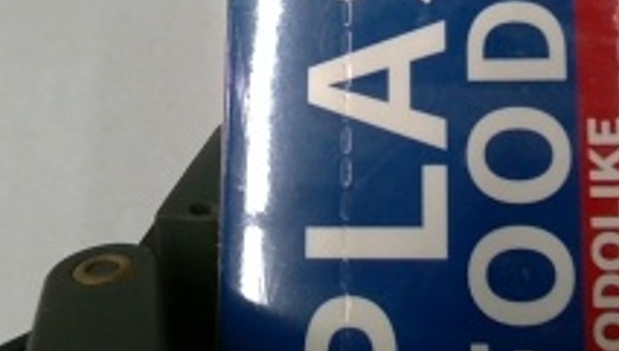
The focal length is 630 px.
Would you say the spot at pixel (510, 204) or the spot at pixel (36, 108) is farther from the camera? spot at pixel (36, 108)
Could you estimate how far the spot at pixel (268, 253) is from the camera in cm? 7.5
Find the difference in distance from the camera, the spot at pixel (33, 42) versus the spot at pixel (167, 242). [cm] 9.2
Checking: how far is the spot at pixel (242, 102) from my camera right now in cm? 7.7
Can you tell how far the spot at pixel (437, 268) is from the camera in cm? 7.1
